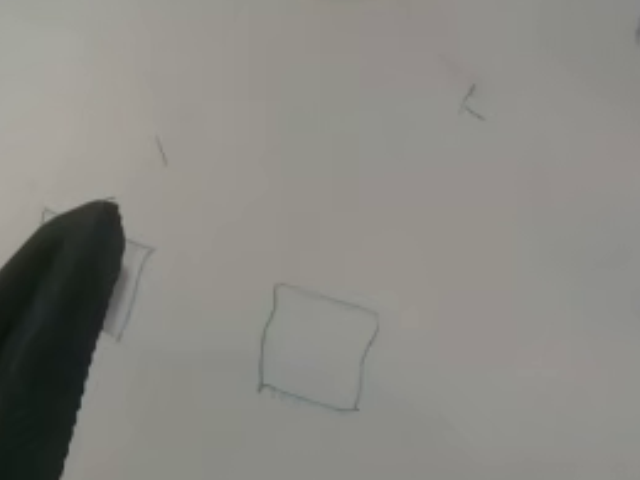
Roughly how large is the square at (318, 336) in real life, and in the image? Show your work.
True size ~ 4.7 cm
Edge pixels: (302, 399), (329, 299)
Apparent size = sqrt((329 - 302)**2 + (399 - 299)**2) = 104 px
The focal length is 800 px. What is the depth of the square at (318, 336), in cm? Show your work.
Depth = focal length * true size / apparent size = 800 * 4.7 / 104 = 36.2 cm
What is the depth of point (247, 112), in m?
0.375
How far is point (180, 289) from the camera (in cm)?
36.4
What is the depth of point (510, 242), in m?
0.380
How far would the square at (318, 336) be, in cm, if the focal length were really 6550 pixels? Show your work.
Depth = focal length * true size / apparent size = 6550 * 4.7 / 104 = 296.0 cm
